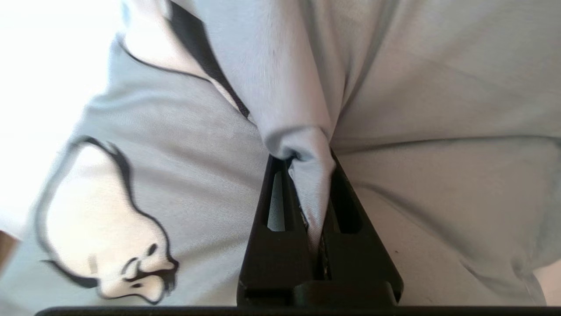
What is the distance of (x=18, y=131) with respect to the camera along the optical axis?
1.228 ft

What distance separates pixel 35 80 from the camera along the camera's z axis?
1.177ft
